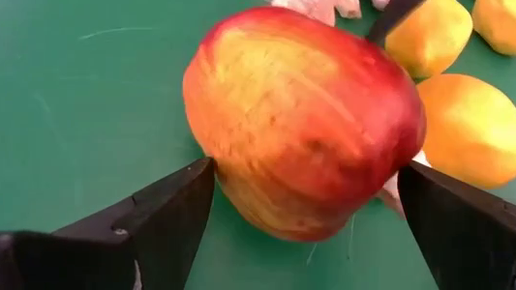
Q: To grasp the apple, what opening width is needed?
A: That'd be about 7.3 centimeters.
